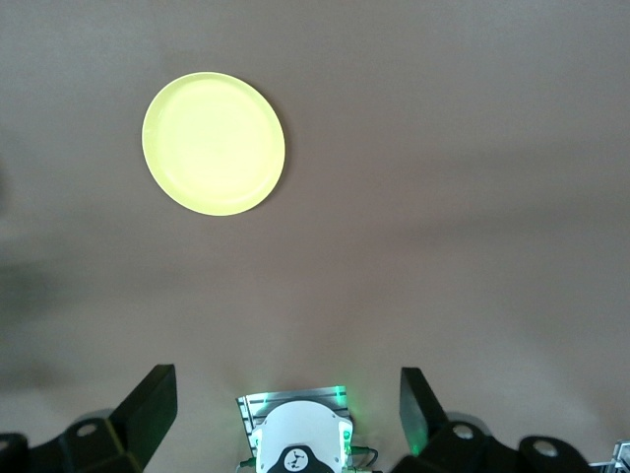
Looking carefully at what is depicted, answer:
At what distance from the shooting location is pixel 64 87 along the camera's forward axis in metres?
0.477

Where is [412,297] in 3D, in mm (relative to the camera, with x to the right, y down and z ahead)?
(152, 94, 608)

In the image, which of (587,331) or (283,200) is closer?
(283,200)

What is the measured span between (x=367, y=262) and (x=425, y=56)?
0.956 feet

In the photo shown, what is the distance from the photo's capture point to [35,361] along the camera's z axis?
2.107 ft

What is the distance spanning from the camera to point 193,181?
20.60 inches

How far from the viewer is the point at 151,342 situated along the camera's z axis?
63.2cm

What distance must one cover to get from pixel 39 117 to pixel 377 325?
1.859 ft

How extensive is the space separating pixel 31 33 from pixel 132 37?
11.8cm

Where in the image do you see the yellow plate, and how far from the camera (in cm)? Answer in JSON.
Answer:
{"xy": [214, 144], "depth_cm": 50.4}

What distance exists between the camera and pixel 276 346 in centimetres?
64.0

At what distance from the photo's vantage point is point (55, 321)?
612mm

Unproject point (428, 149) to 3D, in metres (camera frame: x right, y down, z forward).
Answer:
(0.151, -0.121, 0.517)

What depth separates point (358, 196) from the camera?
541 millimetres

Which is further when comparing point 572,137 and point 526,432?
point 526,432

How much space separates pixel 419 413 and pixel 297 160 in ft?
1.434

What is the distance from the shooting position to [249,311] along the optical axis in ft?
2.010

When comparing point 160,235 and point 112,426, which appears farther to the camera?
point 160,235
